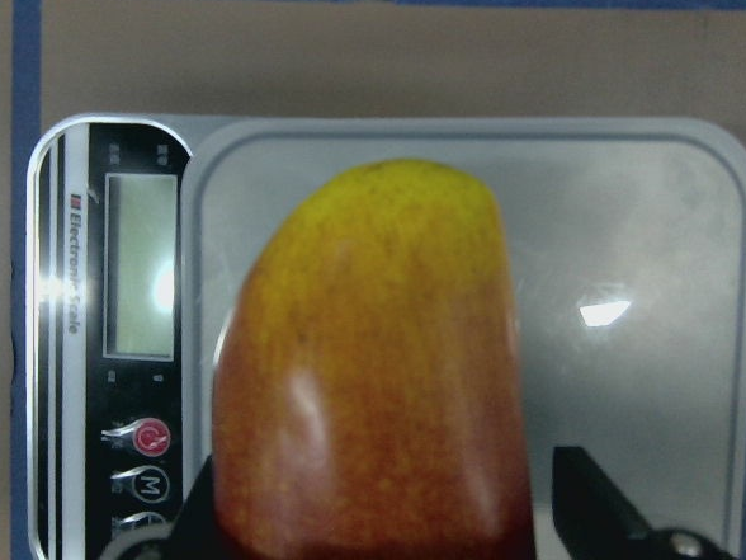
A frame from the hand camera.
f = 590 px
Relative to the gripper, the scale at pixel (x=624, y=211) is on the right.
